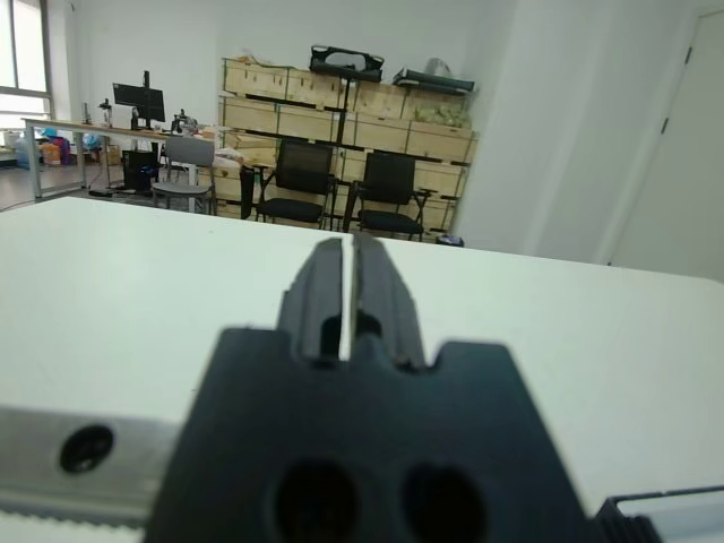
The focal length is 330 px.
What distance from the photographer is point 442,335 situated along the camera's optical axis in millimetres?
345

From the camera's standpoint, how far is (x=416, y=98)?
115.01 inches

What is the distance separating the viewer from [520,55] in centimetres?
240.1

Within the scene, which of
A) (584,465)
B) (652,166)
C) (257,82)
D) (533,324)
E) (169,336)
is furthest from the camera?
(257,82)

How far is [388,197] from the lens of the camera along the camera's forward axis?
2836 mm

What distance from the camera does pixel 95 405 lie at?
201 millimetres

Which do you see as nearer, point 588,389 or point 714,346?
point 588,389

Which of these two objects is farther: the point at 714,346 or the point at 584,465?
the point at 714,346

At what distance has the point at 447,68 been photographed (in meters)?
3.12

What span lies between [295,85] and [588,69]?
2.19 metres

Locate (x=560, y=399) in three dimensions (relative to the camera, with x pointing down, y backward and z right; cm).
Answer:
(10.3, -27.0, 17.5)

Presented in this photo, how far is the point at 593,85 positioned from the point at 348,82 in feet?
5.93

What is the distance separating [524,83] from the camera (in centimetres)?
244.1

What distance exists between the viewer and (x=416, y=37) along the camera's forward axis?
3.13 m

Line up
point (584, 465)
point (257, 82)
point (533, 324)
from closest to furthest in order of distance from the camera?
1. point (584, 465)
2. point (533, 324)
3. point (257, 82)

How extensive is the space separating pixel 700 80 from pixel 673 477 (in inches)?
111.69

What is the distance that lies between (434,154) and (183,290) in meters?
2.97

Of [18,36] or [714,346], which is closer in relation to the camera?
[714,346]

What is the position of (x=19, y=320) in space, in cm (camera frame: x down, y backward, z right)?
(3.9, -27.0, -26.9)

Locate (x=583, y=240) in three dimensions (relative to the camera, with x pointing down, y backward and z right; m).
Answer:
(-0.253, -2.514, 1.799)

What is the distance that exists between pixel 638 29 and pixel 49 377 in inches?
128.71

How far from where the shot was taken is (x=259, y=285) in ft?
1.32

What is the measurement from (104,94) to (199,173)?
5.920 ft
